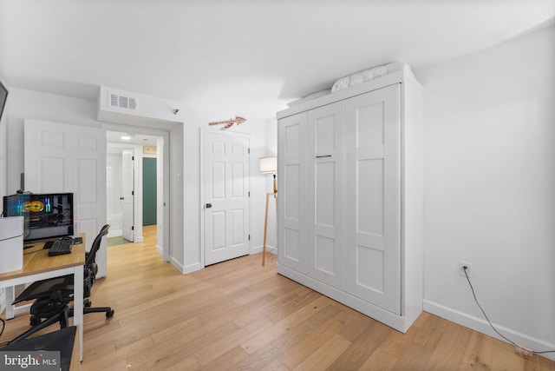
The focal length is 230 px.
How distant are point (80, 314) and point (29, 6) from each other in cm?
208

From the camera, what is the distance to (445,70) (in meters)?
2.18

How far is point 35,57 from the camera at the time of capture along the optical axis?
2.03m

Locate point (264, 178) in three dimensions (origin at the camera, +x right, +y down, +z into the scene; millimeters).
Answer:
(-228, -126, 4219)

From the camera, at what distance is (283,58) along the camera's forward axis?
2117 mm

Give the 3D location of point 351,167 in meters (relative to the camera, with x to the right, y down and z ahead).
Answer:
(0.75, -0.18, 2.35)

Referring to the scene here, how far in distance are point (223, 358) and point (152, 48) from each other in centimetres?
251

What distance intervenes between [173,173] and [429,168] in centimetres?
343

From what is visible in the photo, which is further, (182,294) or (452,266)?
(182,294)

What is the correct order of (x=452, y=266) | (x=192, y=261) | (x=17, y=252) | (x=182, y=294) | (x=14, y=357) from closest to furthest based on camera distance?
(x=14, y=357)
(x=17, y=252)
(x=452, y=266)
(x=182, y=294)
(x=192, y=261)

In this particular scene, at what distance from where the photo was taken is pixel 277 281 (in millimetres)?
3018

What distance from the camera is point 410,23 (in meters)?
1.65

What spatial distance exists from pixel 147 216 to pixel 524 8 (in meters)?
7.50

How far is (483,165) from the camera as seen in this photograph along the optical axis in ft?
6.55

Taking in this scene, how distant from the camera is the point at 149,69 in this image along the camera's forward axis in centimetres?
227

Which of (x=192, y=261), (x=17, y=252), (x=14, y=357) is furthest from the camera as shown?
(x=192, y=261)

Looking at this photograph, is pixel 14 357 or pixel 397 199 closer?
pixel 14 357

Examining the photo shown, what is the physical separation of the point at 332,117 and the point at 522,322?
235 centimetres

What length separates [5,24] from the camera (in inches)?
63.0

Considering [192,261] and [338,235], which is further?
[192,261]

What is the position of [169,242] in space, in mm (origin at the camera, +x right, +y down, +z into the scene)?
(-1758, 932, 3795)

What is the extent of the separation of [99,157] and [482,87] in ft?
14.1

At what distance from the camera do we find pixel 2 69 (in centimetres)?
221
